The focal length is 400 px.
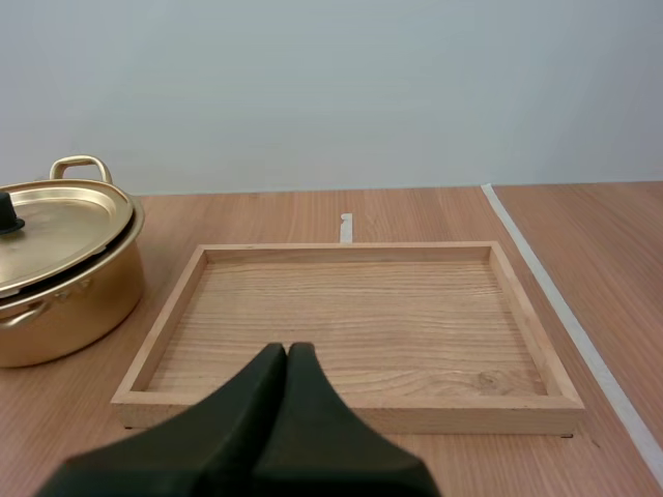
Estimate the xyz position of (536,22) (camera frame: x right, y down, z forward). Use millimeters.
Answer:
(188, -215, 370)

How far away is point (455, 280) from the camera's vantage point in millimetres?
322

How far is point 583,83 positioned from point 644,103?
0.071 meters

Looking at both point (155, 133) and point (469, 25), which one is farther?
point (155, 133)

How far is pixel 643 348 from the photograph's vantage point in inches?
10.51

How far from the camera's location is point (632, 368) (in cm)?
25.4

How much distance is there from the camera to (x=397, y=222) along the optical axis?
415mm

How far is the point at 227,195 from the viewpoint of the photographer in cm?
48.3

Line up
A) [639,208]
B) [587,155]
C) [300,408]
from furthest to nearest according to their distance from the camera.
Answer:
1. [587,155]
2. [639,208]
3. [300,408]

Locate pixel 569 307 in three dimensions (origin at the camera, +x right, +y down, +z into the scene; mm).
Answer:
(178, 41, 302)

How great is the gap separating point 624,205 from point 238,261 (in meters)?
0.399

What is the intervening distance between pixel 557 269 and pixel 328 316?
0.659ft

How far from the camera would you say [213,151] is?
457 millimetres

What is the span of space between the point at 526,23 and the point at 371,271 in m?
0.277

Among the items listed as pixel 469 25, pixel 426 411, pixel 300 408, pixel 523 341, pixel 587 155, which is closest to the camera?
pixel 300 408

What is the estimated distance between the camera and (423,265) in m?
0.339

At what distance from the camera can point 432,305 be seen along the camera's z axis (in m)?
0.299

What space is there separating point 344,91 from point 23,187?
0.308m

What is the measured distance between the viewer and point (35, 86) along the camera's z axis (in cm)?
42.0

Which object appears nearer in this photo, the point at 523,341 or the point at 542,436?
the point at 542,436

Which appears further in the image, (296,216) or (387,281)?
(296,216)

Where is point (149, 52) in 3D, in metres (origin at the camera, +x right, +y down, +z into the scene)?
(-0.184, -0.200, 0.397)

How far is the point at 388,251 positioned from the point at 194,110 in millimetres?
265
